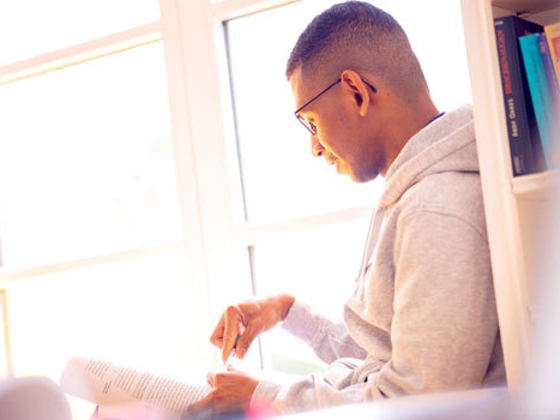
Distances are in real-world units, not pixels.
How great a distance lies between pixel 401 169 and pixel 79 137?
53.3 inches

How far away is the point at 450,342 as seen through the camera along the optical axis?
118 centimetres

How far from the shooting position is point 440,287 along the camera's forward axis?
1193 mm

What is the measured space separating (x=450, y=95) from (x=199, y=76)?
62 cm

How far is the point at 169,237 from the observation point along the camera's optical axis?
7.48ft

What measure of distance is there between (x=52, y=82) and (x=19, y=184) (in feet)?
1.02

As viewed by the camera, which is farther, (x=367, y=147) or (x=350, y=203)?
(x=350, y=203)

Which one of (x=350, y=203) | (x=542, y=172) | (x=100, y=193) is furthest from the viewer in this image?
(x=100, y=193)

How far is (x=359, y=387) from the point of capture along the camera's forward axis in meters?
1.31

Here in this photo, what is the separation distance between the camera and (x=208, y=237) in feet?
7.17

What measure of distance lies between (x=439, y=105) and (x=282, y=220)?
446 millimetres

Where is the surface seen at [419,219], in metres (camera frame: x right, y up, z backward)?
(0.19, -0.01, -1.24)

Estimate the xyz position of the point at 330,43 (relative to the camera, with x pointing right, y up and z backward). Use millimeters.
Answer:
(95, 314, -1706)

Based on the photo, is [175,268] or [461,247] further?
[175,268]

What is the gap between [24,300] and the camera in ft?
8.27

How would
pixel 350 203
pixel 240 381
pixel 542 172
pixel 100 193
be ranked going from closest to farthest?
pixel 542 172 → pixel 240 381 → pixel 350 203 → pixel 100 193

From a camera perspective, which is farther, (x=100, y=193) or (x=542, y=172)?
(x=100, y=193)

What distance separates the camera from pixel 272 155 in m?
2.23

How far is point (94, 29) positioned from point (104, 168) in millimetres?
382

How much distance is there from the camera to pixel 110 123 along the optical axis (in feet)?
8.06

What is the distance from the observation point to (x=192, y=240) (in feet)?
7.20

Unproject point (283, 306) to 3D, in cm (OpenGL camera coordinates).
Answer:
(1, -19, -178)

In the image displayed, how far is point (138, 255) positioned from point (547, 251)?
1.94m
